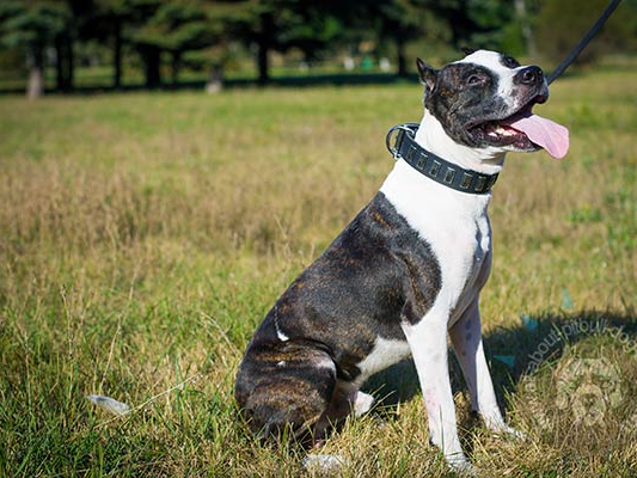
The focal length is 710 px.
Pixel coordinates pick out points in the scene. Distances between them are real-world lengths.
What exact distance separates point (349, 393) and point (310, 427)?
0.31 metres

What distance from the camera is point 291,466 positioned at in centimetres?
297

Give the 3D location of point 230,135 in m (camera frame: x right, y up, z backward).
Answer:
(-1.75, 2.04, -14.05)

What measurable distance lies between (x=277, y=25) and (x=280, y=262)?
32.2 meters

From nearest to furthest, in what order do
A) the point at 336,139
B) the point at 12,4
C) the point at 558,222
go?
the point at 558,222
the point at 336,139
the point at 12,4

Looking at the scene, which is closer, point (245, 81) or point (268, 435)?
point (268, 435)

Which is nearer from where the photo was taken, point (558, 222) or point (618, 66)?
point (558, 222)

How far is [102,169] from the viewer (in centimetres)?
1003

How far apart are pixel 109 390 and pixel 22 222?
3233 mm

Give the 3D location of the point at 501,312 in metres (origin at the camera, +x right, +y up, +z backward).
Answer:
(1.23, -0.49, -4.76)

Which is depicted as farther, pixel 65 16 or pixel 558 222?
pixel 65 16

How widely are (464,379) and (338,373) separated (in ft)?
3.26

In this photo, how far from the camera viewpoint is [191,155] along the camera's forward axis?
38.0ft

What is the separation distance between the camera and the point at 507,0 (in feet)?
138

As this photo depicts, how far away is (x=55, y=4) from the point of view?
2849 cm

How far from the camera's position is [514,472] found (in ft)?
9.93

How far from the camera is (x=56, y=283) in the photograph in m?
5.08

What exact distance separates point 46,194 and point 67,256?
49.6 inches

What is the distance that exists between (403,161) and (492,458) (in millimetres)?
1372

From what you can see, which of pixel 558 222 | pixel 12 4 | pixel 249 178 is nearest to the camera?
pixel 558 222

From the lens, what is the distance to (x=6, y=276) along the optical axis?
17.1 feet

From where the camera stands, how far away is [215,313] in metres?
4.49

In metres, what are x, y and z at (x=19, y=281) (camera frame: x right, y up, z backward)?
(-2.22, -0.31, -5.29)
